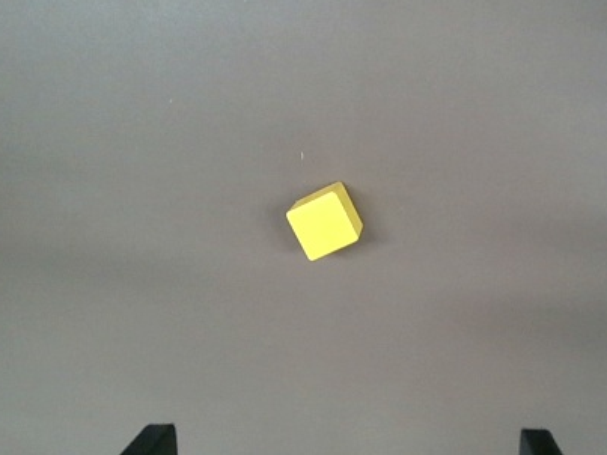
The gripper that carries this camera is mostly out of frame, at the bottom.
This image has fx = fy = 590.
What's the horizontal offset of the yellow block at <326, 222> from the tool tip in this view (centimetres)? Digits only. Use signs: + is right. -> -4.4
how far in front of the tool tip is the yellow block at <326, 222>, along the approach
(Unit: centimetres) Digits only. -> 35.4
